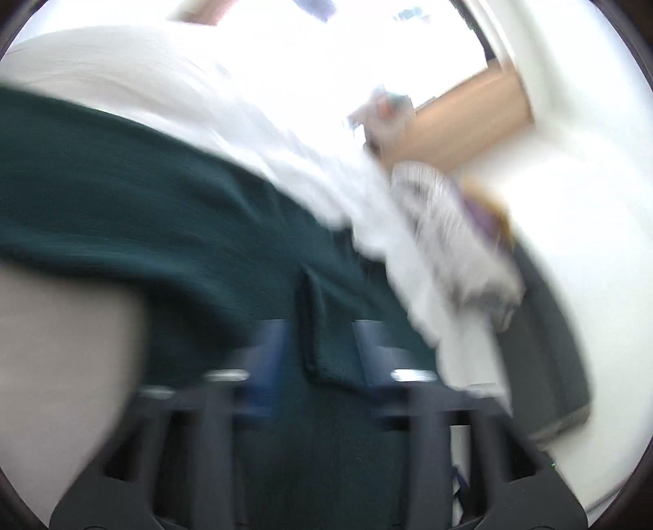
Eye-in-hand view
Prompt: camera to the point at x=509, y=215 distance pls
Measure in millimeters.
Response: 1107 mm.

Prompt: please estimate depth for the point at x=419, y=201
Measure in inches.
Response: 50.4 in.

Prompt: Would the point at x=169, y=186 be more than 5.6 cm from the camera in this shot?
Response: Yes.

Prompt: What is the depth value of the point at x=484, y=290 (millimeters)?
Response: 905 mm.

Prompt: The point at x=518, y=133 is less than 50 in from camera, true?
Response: No.

